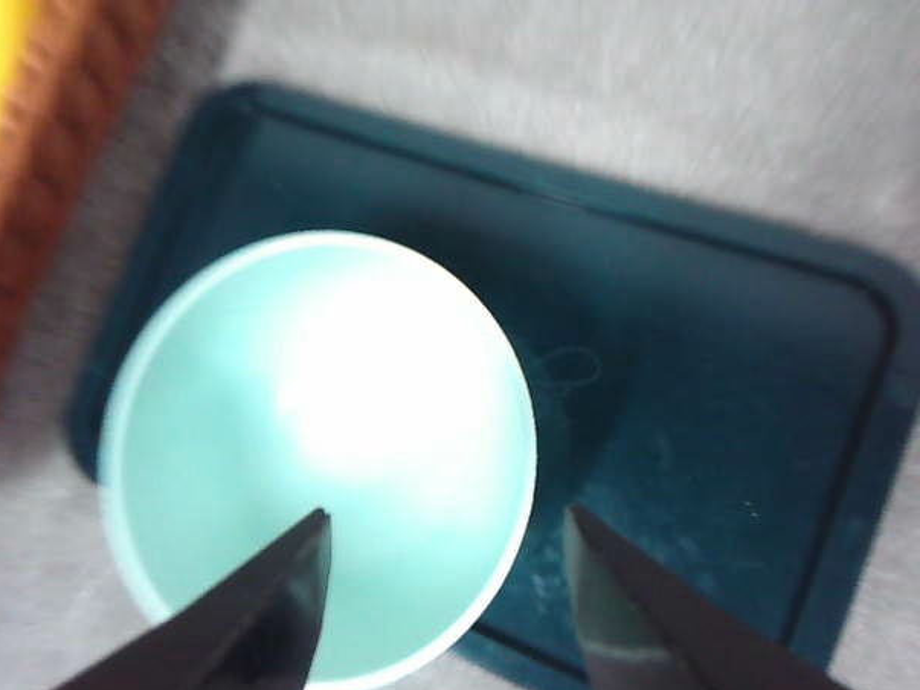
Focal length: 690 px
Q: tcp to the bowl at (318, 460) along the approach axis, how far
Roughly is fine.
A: 4 in forward.
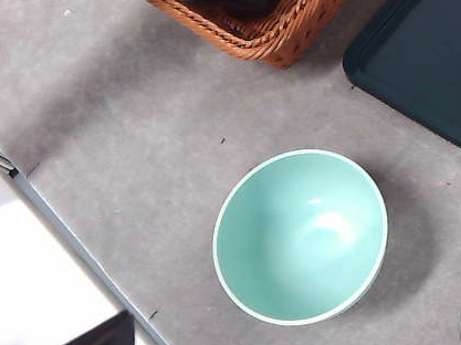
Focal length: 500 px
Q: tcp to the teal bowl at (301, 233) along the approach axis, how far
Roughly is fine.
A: 9 in forward.
